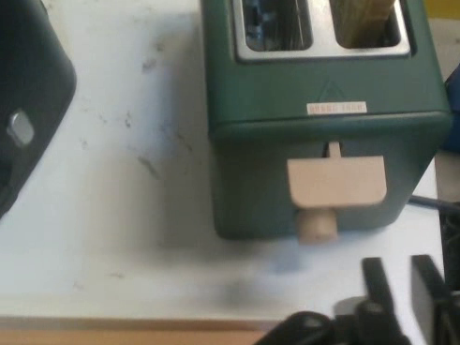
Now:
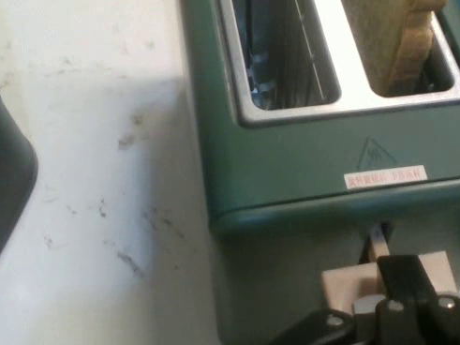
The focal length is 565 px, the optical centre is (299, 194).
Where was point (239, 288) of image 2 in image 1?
[229, 183]
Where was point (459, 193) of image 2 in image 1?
[389, 124]
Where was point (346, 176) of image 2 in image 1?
[308, 105]
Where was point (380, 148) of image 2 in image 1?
[336, 87]
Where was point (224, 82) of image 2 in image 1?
[226, 28]
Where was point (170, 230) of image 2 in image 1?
[181, 142]
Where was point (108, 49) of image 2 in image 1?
out of view
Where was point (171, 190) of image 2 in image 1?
[184, 110]
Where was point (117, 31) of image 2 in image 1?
out of view
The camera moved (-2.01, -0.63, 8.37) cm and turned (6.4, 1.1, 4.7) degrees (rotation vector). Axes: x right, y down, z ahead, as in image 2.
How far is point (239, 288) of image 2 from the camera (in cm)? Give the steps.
Same point in image 1: (229, 183)
Lens distortion: small
Corrected for the turn = (229, 183) rotated by (-6.4, -1.1, -4.7) degrees = (220, 253)
Parallax in y = 253 - 288 = -35 px
Pixels from centre = 253 - 194 = 59 px
Depth = (focal length · move down - pixels from centre · move ahead) / parallax = (565 · (-0.63) - 59 · 8.37) / (-35) = (-355.95 - 493.83) / (-35) = -849.78 / (-35) = 24.3 cm
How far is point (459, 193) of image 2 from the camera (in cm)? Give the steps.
Same point in image 1: (389, 124)
Lens distortion: small
Corrected for the turn = (389, 124) rotated by (-6.4, -1.1, -4.7) degrees = (374, 181)
Parallax in x = 374 - 459 = -85 px
Pixels from centre = 374 - 299 = 75 px
Depth = (focal length · move right - pixels from centre · move ahead) / parallax = (565 · (-2.01) - 75 · 8.37) / (-85) = (-1135.65 - 627.75) / (-85) = -1763.4 / (-85) = 20.7 cm
